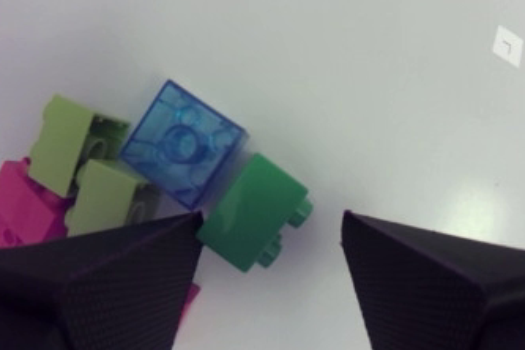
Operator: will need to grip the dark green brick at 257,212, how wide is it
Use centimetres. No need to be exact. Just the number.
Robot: 2
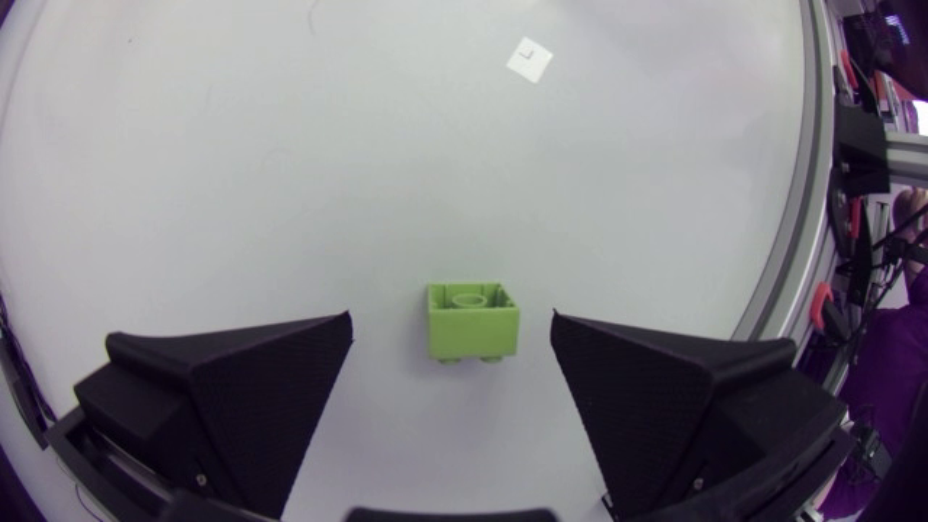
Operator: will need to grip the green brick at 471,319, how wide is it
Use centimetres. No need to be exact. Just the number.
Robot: 3
